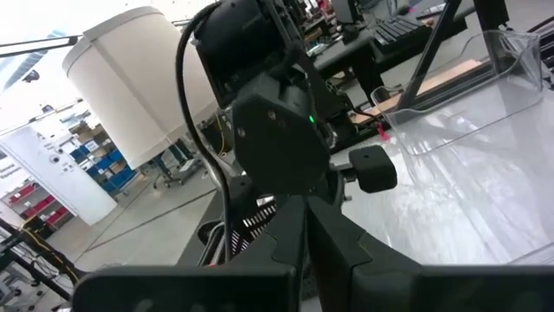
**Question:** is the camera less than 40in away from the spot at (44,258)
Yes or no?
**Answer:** no

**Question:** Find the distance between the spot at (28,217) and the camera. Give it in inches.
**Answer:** 171.8

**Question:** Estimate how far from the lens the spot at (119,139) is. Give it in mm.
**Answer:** 464

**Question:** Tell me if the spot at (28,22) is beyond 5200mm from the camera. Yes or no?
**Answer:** no

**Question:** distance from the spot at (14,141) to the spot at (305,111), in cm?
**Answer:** 528.8

